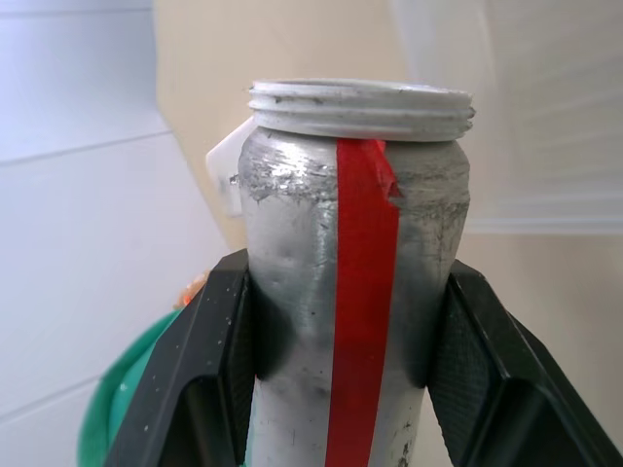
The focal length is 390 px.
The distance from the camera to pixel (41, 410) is 520 millimeters.
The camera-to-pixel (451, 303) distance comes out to 73 millimeters.
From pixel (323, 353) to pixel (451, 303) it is 26 millimeters.
